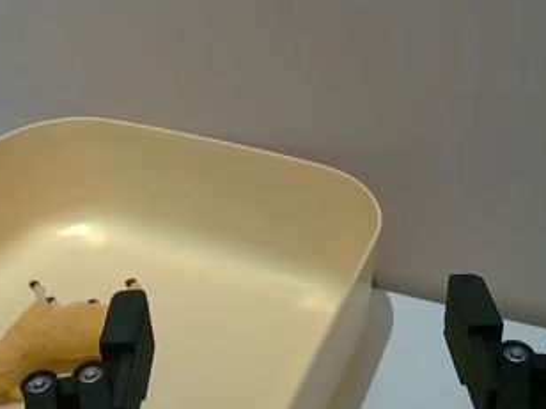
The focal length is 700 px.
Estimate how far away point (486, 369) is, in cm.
15.3
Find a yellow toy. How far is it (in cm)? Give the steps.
Location: (54, 337)
Opposite edges: (4, 399), (76, 303)
Apparent size = √((76 − 4)² + (399 − 303)²) = 120 px
Physical size ≈ 5.9 cm
Distance from the camera = focal length × physical size ÷ apparent size = 700 × 5.9 ÷ 120 = 34.4 cm
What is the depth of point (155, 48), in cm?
38.7
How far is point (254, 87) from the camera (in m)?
0.376
